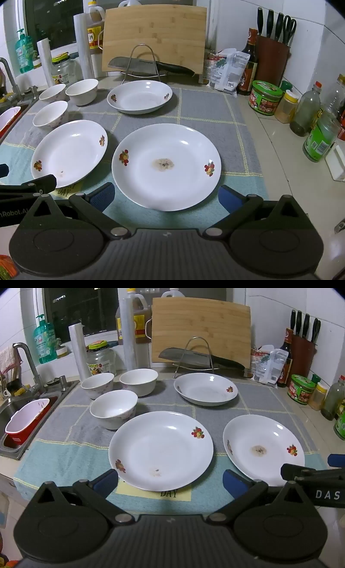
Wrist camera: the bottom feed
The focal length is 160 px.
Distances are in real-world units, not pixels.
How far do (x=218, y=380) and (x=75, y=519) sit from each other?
50.0 centimetres

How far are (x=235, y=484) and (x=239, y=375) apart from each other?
56.3 centimetres

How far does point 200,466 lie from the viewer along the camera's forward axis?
0.247 m

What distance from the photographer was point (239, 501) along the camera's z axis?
0.226ft

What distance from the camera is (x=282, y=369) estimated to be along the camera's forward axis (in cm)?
46.3

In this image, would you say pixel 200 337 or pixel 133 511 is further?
pixel 200 337

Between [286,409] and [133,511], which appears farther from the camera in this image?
[286,409]

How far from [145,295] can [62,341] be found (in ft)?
1.651

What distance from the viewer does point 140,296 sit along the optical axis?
0.448 meters

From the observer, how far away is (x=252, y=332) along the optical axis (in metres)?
0.500

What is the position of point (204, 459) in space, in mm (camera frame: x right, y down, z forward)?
(54, 45, 256)

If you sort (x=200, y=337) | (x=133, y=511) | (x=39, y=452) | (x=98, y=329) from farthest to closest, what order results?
1. (x=98, y=329)
2. (x=200, y=337)
3. (x=39, y=452)
4. (x=133, y=511)

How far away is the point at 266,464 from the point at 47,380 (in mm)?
973

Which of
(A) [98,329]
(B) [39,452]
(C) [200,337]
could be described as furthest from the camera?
(A) [98,329]

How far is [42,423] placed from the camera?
37.5 cm

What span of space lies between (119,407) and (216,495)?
289 mm

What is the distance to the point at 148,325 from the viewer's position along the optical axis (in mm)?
479

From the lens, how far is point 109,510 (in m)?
0.063

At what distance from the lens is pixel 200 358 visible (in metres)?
0.490

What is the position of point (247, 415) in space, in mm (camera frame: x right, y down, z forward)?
(166, -35, 321)

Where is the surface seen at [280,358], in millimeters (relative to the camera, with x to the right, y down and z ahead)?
(394, -265, 436)

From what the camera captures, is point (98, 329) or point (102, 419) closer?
point (102, 419)

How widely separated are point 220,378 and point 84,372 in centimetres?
51.3
